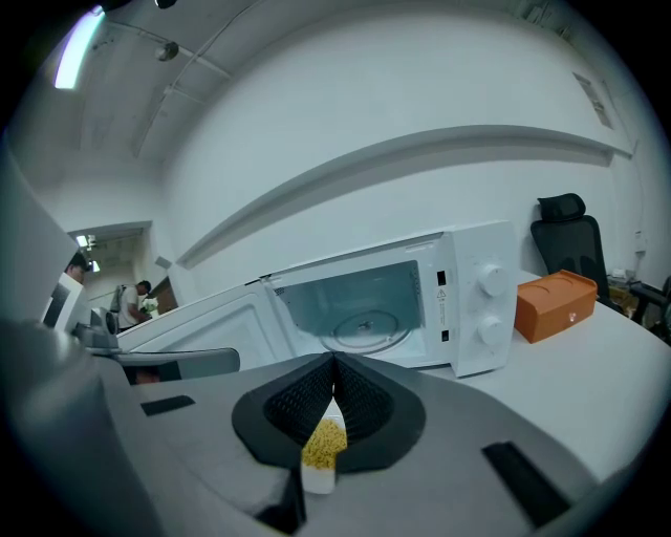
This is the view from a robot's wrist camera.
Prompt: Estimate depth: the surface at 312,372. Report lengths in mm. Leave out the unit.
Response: 82

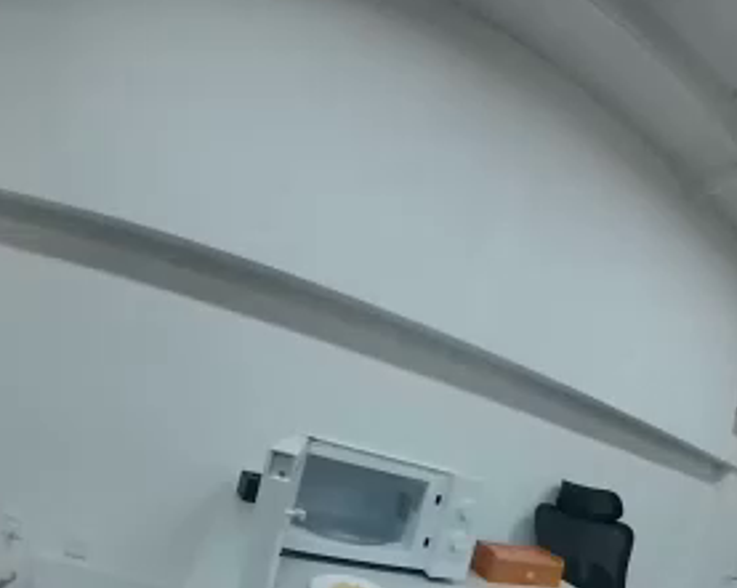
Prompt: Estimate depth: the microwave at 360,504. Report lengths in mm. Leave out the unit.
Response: 1015

